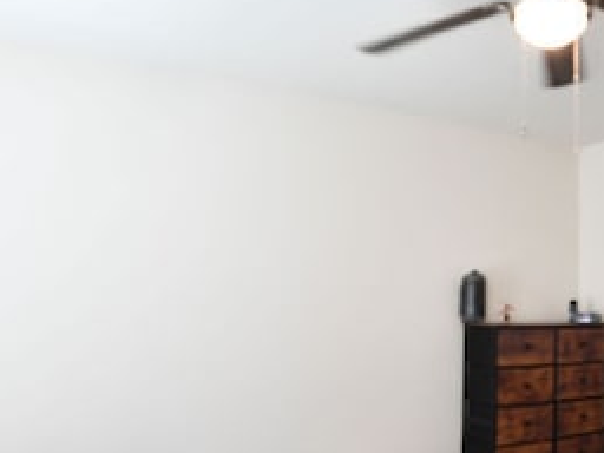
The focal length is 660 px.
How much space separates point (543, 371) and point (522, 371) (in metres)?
0.16

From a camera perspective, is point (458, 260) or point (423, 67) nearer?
point (423, 67)

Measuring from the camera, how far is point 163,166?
11.0ft

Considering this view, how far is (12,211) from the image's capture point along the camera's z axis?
313 cm

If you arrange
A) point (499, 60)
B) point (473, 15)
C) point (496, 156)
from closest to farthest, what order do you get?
point (473, 15) → point (499, 60) → point (496, 156)

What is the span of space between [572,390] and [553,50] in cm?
229

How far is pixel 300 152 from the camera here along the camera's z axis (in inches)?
140

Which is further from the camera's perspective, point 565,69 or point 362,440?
point 362,440

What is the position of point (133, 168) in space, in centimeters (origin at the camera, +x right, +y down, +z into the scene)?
(-71, -23, 330)

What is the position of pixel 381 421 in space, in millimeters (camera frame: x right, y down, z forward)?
(437, 1077, 3541)

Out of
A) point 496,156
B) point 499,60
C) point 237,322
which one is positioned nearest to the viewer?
point 499,60

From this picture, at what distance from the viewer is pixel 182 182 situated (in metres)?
3.36

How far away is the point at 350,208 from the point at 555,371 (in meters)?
1.51

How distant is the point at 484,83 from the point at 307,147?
969 millimetres

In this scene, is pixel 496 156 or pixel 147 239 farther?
pixel 496 156

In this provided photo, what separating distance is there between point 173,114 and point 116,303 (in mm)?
905

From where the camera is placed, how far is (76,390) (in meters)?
3.09

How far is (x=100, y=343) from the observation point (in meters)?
3.15

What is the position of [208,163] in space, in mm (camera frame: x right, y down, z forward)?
(-398, -276, 3409)

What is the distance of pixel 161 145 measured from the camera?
335cm

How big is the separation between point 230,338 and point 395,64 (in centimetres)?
151

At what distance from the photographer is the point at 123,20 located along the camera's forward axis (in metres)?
2.89

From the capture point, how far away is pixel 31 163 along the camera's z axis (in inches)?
125
